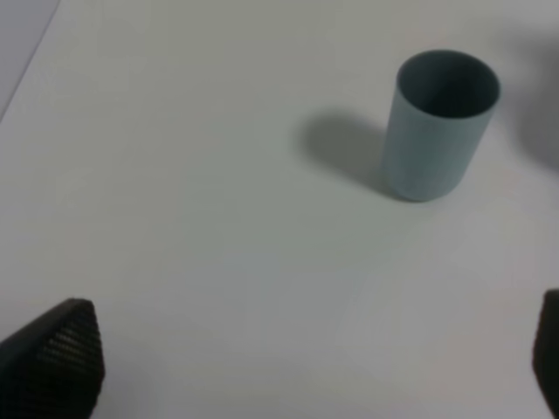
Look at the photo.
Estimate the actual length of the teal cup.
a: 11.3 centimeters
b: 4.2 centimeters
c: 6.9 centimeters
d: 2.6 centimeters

a

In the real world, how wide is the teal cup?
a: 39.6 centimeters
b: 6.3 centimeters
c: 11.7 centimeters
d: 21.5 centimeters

b

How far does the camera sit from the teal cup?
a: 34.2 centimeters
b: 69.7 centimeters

a

